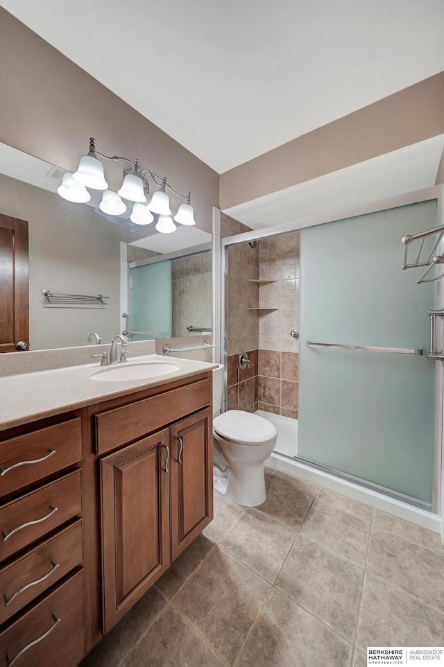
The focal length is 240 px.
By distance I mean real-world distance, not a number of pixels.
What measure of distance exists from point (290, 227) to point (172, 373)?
1426 mm

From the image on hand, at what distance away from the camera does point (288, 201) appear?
200 cm

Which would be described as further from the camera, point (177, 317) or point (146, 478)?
point (177, 317)

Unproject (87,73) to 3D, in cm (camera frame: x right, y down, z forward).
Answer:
(-71, -136, 128)

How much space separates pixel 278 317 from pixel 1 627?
262cm

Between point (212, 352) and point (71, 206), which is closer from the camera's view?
point (71, 206)

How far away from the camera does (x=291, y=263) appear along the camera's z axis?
8.71 ft

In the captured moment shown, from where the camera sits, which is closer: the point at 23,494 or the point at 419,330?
the point at 23,494

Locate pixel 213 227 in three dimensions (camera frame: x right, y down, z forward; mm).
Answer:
(-74, -910, 2084)

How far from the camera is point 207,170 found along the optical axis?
2.03 m

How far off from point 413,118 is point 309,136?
1.94 feet

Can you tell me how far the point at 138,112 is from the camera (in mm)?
1517

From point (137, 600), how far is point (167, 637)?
0.52 ft

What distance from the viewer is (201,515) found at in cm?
118

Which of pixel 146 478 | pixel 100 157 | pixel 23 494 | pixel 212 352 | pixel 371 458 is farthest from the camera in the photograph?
pixel 212 352

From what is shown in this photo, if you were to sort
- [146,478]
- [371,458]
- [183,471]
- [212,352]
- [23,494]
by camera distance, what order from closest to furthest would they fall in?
[23,494]
[146,478]
[183,471]
[371,458]
[212,352]

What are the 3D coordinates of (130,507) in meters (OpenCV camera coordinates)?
(-0.32, 0.61, 0.85)

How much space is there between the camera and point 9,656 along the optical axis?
0.59 m

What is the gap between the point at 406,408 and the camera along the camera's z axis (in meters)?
1.48

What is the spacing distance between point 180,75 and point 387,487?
270 cm

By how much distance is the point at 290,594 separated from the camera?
1035 mm

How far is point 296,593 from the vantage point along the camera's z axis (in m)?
1.04

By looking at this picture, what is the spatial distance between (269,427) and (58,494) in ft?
3.96
